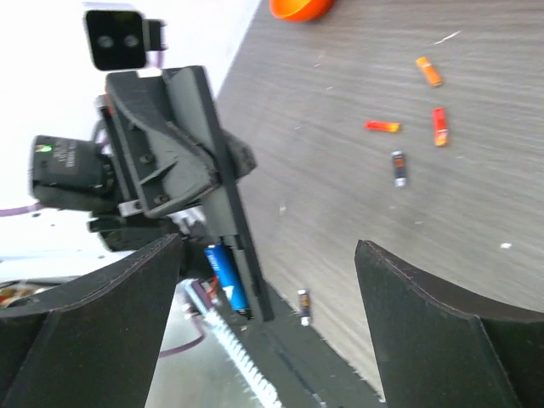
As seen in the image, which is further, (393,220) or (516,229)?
(393,220)

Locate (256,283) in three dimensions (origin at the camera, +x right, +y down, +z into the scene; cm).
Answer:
(-1.0, 4.5, 18.6)

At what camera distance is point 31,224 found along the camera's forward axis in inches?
13.18

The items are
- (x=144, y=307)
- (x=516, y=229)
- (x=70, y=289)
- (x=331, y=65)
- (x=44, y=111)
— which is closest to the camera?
(x=70, y=289)

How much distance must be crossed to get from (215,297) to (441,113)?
0.416m

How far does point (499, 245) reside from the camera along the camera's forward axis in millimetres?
295

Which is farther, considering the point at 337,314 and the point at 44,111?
the point at 44,111

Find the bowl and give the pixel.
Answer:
(302,6)

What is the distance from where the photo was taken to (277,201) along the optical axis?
0.499 m

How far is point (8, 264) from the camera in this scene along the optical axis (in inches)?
14.73

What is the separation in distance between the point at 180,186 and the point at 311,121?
12.82 inches

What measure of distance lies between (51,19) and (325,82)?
46.3cm

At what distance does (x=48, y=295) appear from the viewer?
0.081 metres

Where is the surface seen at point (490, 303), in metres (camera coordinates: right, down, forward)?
(0.052, 0.024, 0.078)

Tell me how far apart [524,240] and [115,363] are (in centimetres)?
32.3

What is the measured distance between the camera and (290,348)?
1.385 ft

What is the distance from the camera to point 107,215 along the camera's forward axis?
0.322 m

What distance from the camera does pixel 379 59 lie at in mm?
428
